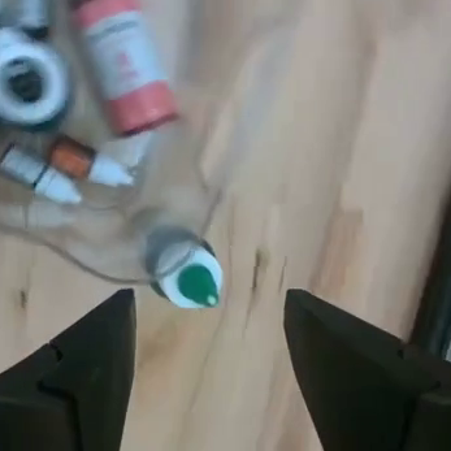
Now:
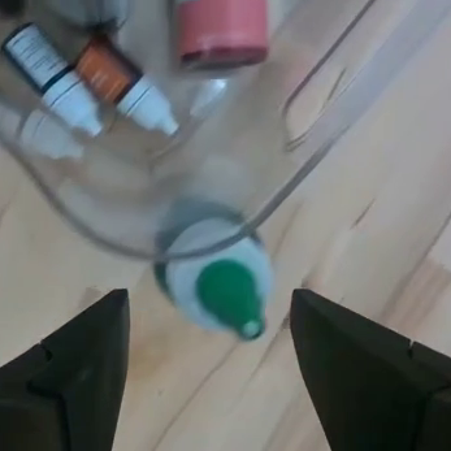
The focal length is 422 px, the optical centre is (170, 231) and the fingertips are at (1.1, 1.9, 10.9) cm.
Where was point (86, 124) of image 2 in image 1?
[70, 197]
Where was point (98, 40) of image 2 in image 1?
[61, 140]
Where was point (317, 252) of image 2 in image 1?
[260, 231]
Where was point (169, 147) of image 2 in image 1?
[131, 193]
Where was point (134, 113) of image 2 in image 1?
[101, 179]
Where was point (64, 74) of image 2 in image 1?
[45, 170]
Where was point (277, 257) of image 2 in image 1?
[233, 245]
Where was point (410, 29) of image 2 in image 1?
[270, 55]
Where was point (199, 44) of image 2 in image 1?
[131, 125]
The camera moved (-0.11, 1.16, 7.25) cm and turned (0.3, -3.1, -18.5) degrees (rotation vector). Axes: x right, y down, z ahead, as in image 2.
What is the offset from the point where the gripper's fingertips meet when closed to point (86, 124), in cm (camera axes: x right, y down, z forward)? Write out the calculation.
In image 1: (70, 197)
Lens distortion: small
Corrected for the turn = (70, 197) rotated by (-0.3, 3.1, 18.5) degrees = (109, 174)
Shift in y = 174 − 124 = 50 px
Pixels from centre = 174 − 231 = -57 px
Depth = (focal length × move down − pixels from centre × move ahead) / shift = (422 × 1.16 − (-57) × 7.25) / 50 = (489.52 − (-413.25)) / 50 = 902.77 / 50 = 18.1 cm
Right of the camera = (x − centre x) × depth / focal length = (86 − 170) × 18.1 / 422 = -3.6 cm
Down from the camera = (y − centre y) × depth / focal length = (124 − 231) × 18.1 / 422 = -4.6 cm
From the fingertips = (right, down, depth) − fingertips = (-3.6, -4.6, 18.1) − (1.1, 1.9, 10.9) = (-4.7, -6.5, 7.2) cm
Would the fingertips close on that exact spot? no
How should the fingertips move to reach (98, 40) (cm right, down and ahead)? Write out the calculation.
In image 1: (61, 140)
Lens distortion: small
Corrected for the turn = (61, 140) rotated by (-0.3, 3.1, 18.5) degrees = (118, 117)
Shift in y = 117 − 40 = 77 px
Pixels from centre = 117 − 231 = -114 px
Depth = (focal length × move down − pixels from centre × move ahead) / shift = (422 × 1.16 − (-114) × 7.25) / 77 = (489.52 − (-826.5)) / 77 = 1316.02 / 77 = 17.1 cm
Right of the camera = (x − centre x) × depth / focal length = (98 − 170) × 17.1 / 422 = -2.9 cm
Down from the camera = (y − centre y) × depth / focal length = (40 − 231) × 17.1 / 422 = -7.7 cm
From the fingertips = (right, down, depth) − fingertips = (-2.9, -7.7, 17.1) − (1.1, 1.9, 10.9) = (-4.0, -9.6, 6.2) cm
Would the fingertips close on that exact spot? no
